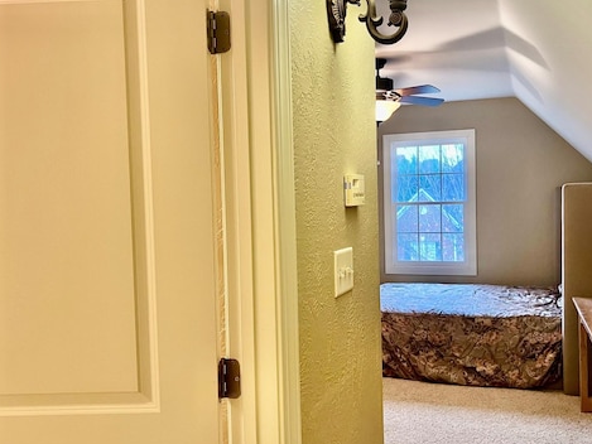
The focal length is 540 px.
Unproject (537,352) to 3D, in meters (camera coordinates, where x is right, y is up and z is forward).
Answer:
(1.75, -0.95, 3.87)

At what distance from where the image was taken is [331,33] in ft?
4.70

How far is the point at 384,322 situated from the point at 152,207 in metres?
3.40

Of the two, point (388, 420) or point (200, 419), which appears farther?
point (388, 420)

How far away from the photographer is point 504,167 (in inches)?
214

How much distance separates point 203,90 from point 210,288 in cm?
40

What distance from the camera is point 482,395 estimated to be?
381cm

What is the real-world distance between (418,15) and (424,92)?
0.68 metres

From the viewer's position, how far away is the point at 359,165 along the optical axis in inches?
66.7

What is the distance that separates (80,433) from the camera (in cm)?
112

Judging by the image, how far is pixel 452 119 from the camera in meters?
5.60

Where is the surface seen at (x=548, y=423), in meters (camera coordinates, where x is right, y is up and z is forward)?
(1.58, -1.26, 3.33)

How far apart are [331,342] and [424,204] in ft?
14.9

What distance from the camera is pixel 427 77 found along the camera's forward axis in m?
4.58

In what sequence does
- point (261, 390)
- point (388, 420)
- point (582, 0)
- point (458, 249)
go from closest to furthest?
point (261, 390)
point (582, 0)
point (388, 420)
point (458, 249)

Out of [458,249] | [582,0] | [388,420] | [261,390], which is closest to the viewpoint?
[261,390]

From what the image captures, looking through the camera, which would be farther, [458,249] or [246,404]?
[458,249]

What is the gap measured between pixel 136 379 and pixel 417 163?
16.4ft

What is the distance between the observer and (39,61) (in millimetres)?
1108

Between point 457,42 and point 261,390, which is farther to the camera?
point 457,42

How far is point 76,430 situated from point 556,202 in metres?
5.17

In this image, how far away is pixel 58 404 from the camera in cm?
113

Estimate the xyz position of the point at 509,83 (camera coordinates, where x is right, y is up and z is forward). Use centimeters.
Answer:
(192, 125, 479)
